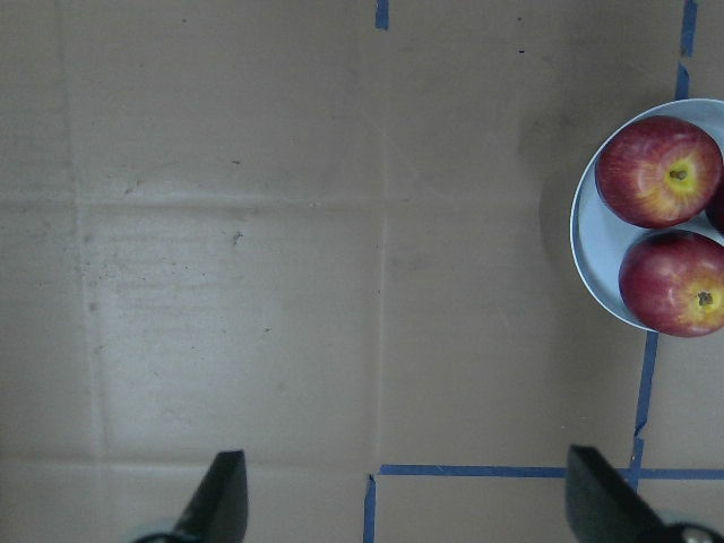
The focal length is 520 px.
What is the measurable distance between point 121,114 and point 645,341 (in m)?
0.470

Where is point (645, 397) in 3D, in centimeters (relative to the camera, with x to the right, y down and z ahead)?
(24.2, 11.3, 45.6)

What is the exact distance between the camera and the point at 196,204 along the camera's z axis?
16.74 inches

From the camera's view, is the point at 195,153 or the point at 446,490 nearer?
the point at 195,153

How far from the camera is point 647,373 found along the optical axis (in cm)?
45.2

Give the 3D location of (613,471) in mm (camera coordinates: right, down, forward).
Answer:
(60, 50, 128)

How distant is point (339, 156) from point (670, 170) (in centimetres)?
23.7

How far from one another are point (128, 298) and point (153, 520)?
8.35 inches

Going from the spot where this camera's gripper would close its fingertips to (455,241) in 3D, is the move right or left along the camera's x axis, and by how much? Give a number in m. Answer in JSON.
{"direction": "right", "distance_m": 0.060}

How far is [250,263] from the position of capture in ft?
1.425

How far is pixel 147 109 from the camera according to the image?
41.1 centimetres

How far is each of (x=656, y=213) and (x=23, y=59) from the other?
1.594 feet

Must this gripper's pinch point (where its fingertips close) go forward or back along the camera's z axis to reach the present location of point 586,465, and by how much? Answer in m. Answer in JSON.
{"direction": "back", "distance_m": 0.027}

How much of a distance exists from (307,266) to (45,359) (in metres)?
0.242

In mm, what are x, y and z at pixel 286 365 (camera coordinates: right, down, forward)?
(-71, 85, 451)

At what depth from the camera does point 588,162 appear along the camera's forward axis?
16.44 inches

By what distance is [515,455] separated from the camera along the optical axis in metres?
0.466

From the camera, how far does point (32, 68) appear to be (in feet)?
1.330

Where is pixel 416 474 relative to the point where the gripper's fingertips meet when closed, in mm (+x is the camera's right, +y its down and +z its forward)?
(32, 126, 310)

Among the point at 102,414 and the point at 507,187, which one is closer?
the point at 507,187

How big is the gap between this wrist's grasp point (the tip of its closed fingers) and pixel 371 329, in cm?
28.6

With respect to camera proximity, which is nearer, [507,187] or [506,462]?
[507,187]

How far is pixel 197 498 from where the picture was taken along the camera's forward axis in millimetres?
118

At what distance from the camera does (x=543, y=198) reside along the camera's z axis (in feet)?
1.391

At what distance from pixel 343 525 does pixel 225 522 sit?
1.305ft
